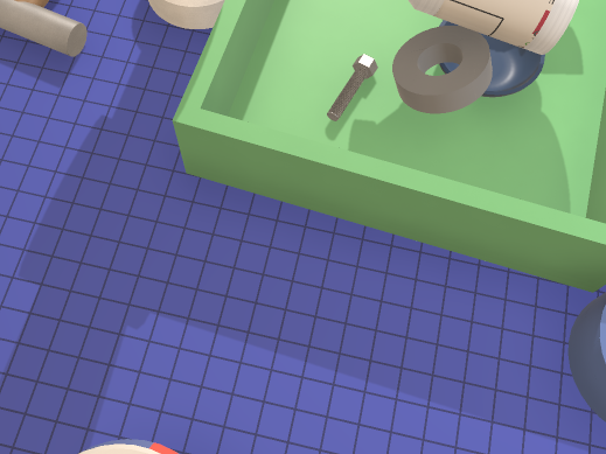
The depth of the bolt at (361, 72) is 52 cm.
The depth of pixel (451, 16) is 47 cm.
The depth of pixel (169, 84) is 53 cm.
The depth of pixel (82, 414) is 43 cm.
The depth of pixel (441, 148) is 51 cm.
The depth of pixel (367, 9) is 56 cm.
From where the picture was taken, pixel (300, 187) is about 46 cm away.
By my estimate, pixel (278, 319) is 46 cm from the camera.
